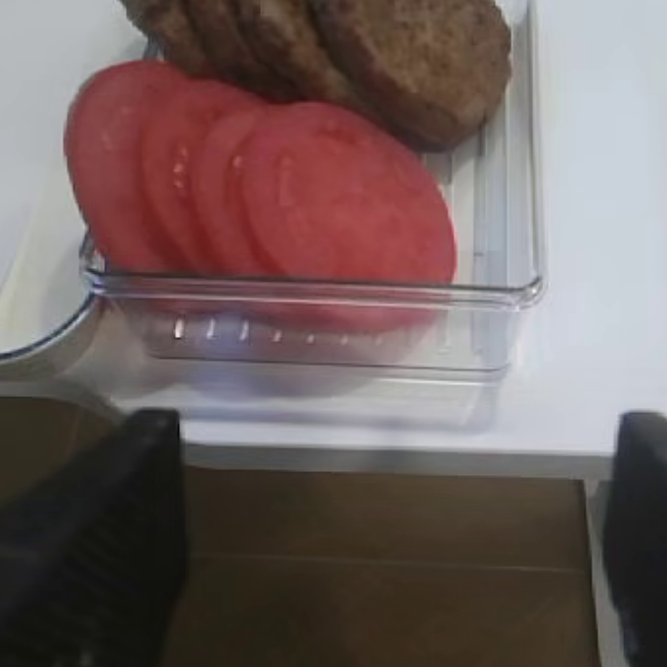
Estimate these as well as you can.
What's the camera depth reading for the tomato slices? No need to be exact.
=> Somewhere near 287 millimeters.
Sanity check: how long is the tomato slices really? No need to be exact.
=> 124 millimeters, roughly.
